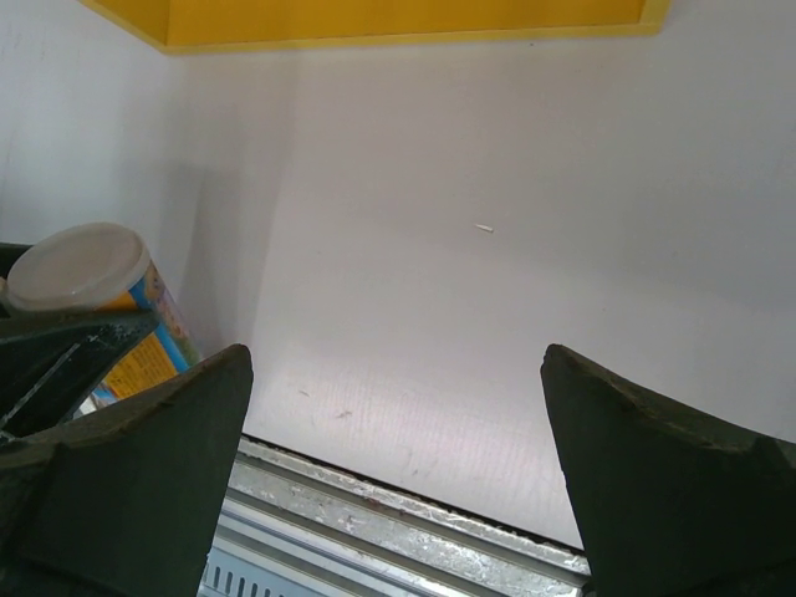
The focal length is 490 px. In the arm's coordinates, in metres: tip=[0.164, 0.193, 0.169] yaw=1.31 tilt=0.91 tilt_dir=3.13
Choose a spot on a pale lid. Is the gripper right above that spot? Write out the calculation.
Pale lid: pixel (81, 268)
Going straight down, the gripper lands at: (474, 320)
Offset right in the picture ≈ -0.177 m
Offset up in the picture ≈ 0.028 m
Picture right, in the arm's axes = (cos(yaw), sin(yaw)) = (cos(1.31), sin(1.31)) = (0.258, 0.966)
Picture up, in the arm's axes = (-sin(yaw), cos(yaw)) = (-0.966, 0.258)
Move = offset right × picture right + offset up × picture up = -0.177 × (0.258, 0.966) + 0.028 × (-0.966, 0.258) = (-0.073, -0.164) m
New position = tip + move = (0.164, 0.193) + (-0.073, -0.164) = (0.091, 0.029) m
Length of the move = √((-0.073)² + (-0.164)²) = 0.180 m
Lined up (within 0.02 m)? 0.180 ≥ 0.02, so no
